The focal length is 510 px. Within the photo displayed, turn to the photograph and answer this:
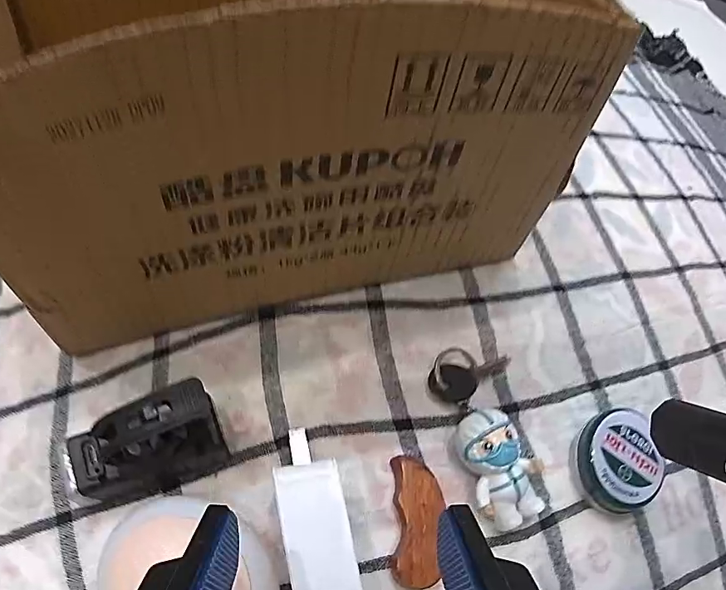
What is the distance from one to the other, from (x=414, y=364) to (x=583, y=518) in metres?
0.110

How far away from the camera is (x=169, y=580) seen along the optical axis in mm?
79

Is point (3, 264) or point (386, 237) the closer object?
point (3, 264)

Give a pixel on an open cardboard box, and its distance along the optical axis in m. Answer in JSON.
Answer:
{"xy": [259, 155], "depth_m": 0.147}

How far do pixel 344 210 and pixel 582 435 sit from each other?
0.485 feet

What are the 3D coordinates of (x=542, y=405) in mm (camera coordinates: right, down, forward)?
(88, 51, 234)

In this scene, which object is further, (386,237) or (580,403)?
(580,403)

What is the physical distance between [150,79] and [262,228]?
0.251 ft

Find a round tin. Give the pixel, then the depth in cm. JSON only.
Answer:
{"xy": [621, 459], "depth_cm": 20.5}

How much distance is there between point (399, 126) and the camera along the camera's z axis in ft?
0.507

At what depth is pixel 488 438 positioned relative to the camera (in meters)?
0.197

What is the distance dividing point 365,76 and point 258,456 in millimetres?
155

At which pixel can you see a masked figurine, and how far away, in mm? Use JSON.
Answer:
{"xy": [497, 459], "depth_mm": 194}

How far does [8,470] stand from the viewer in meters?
0.184

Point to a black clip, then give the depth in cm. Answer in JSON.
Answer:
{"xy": [147, 439], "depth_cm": 17.5}

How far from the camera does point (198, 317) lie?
8.64 inches

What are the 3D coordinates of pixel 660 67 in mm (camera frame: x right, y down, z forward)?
(319, -261, 449)

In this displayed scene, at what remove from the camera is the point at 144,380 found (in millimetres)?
216

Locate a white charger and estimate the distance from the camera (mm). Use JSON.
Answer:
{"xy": [316, 538], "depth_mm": 152}

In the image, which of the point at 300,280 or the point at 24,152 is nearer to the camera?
the point at 24,152

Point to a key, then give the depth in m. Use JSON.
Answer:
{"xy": [455, 376], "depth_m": 0.229}

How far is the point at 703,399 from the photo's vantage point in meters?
0.249

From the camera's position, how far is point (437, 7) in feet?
0.395
